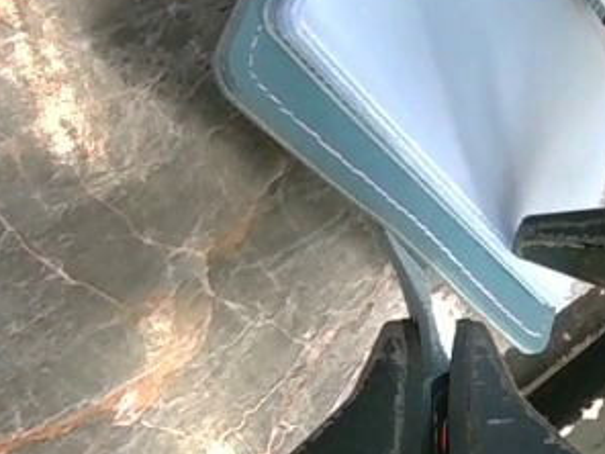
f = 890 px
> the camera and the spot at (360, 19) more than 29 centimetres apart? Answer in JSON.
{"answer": false}
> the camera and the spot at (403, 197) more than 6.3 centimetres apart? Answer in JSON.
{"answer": true}
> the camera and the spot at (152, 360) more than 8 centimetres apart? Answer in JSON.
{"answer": true}
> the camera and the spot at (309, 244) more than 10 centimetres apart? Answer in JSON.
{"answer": true}
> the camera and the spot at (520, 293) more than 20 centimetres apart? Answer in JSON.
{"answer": false}
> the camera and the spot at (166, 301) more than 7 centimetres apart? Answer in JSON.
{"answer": true}
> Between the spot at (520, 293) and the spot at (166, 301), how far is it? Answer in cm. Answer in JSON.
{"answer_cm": 6.6}
